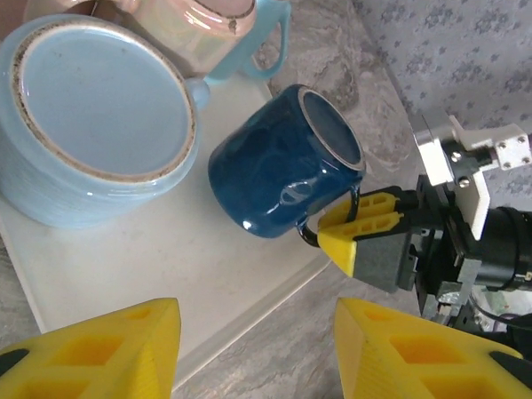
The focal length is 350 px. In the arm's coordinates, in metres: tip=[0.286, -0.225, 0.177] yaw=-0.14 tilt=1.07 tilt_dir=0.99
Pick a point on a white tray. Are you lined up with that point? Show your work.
White tray: pixel (196, 279)
Where the gripper would land if it went straight down: (91, 340)
Offset right in the image ≈ 0.068 m
Offset up in the image ≈ 0.046 m
Image right, in the arm's axes = (cos(yaw), sin(yaw)) = (cos(-0.14), sin(-0.14)) = (0.990, -0.140)
Image up, in the arm's axes = (-sin(yaw), cos(yaw)) = (0.140, 0.990)
Move = offset right × image right + offset up × image up = 0.068 × (0.990, -0.140) + 0.046 × (0.140, 0.990) = (0.074, 0.036) m
New position = tip + move = (0.286, -0.225) + (0.074, 0.036) = (0.360, -0.189) m
Distance to move = √(0.074² + 0.036²) = 0.082 m
Lined up (within 0.02 m)? 0.082 ≥ 0.02, so no
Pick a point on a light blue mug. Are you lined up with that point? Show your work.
Light blue mug: pixel (98, 115)
Where the gripper would land if it went straight down: (91, 340)
Offset right in the image ≈ -0.039 m (as if seen from straight overhead; perspective puts the point's pixel right of the landing spot)
Offset up in the image ≈ 0.095 m
Image right, in the arm's axes = (cos(yaw), sin(yaw)) = (cos(-0.14), sin(-0.14)) = (0.990, -0.140)
Image up, in the arm's axes = (-sin(yaw), cos(yaw)) = (0.140, 0.990)
Move = offset right × image right + offset up × image up = -0.039 × (0.990, -0.140) + 0.095 × (0.140, 0.990) = (-0.025, 0.100) m
New position = tip + move = (0.286, -0.225) + (-0.025, 0.100) = (0.261, -0.125) m
Distance to move = √((-0.025)² + 0.100²) = 0.103 m
Lined up (within 0.02 m)? 0.103 ≥ 0.02, so no
